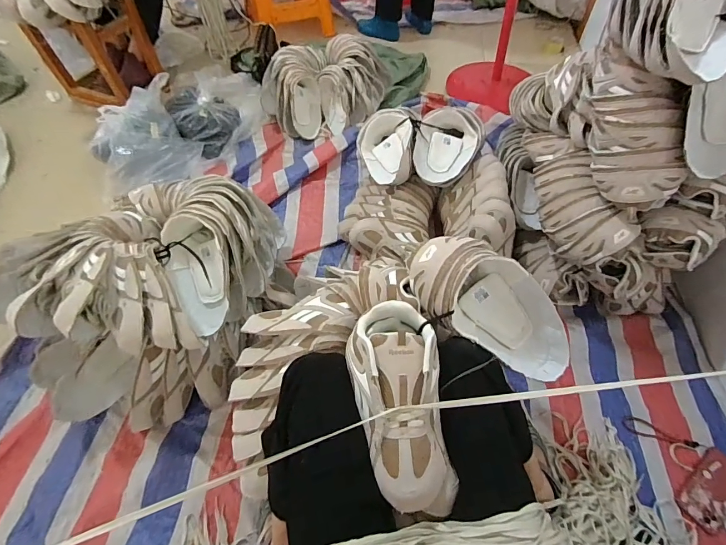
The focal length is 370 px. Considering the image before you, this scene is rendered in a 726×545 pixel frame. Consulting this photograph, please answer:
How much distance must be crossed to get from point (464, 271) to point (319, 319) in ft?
0.86

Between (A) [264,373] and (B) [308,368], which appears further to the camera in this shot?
(A) [264,373]

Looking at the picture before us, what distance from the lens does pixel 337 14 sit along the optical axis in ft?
5.90

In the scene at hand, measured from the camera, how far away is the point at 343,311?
0.65 metres

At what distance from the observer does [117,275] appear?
725 millimetres

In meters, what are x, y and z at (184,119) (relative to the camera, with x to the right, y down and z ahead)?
(-0.586, -0.510, 1.287)

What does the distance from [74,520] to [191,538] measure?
22.0cm

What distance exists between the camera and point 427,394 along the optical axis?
484mm

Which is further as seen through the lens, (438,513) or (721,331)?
(721,331)

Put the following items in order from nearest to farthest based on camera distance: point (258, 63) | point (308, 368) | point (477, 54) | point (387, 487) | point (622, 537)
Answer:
point (387, 487) < point (308, 368) < point (622, 537) < point (258, 63) < point (477, 54)

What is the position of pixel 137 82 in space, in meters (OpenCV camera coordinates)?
(-0.822, -0.698, 1.433)

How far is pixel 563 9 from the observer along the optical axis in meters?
1.65

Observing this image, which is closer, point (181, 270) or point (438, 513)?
point (438, 513)

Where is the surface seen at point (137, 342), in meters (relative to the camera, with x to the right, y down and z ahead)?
(-0.396, 0.125, 0.698)

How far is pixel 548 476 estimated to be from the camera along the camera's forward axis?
2.162 feet

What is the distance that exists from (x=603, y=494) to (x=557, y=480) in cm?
7.8

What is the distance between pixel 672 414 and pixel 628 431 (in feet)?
0.37

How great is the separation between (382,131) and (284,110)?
0.43 metres

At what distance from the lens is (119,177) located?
112.0 centimetres

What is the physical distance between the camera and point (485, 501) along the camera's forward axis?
46.3 cm

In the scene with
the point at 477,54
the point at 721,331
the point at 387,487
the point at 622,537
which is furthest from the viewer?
the point at 477,54

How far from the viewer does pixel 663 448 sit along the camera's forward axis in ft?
2.38

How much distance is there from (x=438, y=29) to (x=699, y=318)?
65.25 inches
